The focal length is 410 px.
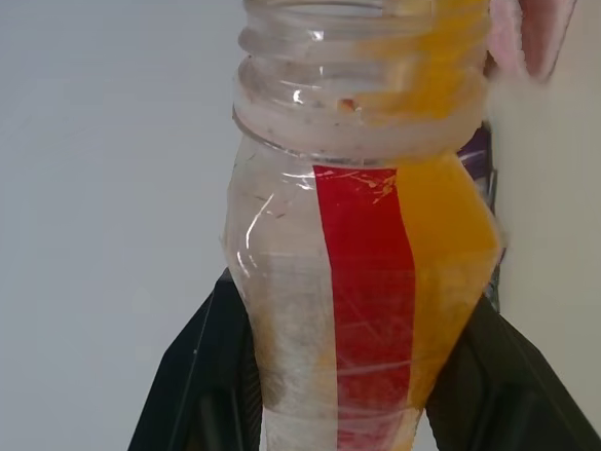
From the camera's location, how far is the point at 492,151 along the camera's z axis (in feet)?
1.593

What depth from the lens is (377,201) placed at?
0.061 meters

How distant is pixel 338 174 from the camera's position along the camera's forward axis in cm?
6.2

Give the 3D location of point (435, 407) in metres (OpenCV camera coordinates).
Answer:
(0.026, 0.035, 0.076)

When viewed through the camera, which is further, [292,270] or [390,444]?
[390,444]

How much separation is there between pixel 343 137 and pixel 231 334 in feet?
0.115

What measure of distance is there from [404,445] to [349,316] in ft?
0.138

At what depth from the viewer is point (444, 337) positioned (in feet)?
0.209

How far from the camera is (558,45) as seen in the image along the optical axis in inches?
14.10

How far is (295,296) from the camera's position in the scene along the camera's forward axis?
0.061 metres

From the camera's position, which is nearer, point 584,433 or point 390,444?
point 584,433

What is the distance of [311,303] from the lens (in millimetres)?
60

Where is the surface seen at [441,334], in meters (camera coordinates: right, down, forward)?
(0.022, 0.017, 0.063)

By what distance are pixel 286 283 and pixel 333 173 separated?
18 mm

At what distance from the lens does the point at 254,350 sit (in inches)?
2.72

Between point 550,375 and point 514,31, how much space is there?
437 mm

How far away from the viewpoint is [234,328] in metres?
0.064

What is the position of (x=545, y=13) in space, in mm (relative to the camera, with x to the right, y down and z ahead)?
(224, -194, 367)
